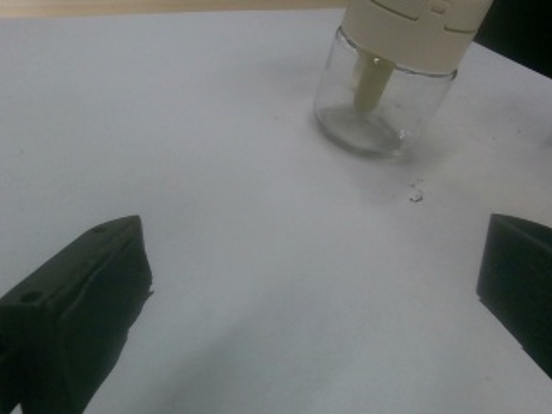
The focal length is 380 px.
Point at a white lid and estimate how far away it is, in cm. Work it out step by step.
Location: (416, 31)
Edge pixels: (349, 37), (473, 37)
Span in the image = 473 - 349 = 124 px
Physical span ~ 7.1 cm
Distance = focal length * physical span / span in the image = 380 * 7.1 / 124 = 21.8 cm
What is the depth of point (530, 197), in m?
0.285
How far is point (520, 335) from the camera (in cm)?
7.9
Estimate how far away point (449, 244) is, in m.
0.225
